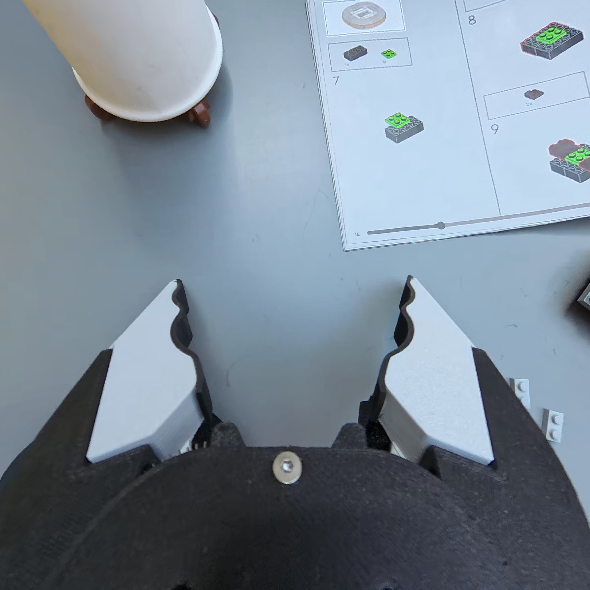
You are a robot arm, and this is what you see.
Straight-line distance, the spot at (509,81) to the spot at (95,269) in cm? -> Approximately 28.4 cm.
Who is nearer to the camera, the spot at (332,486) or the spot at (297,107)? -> It looks like the spot at (332,486) is nearer.
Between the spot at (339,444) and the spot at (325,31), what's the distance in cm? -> Best guess: 23.9 cm.
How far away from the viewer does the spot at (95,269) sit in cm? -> 14.9 cm.
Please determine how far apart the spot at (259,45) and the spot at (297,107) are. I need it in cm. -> Roughly 5.2 cm in a straight line.
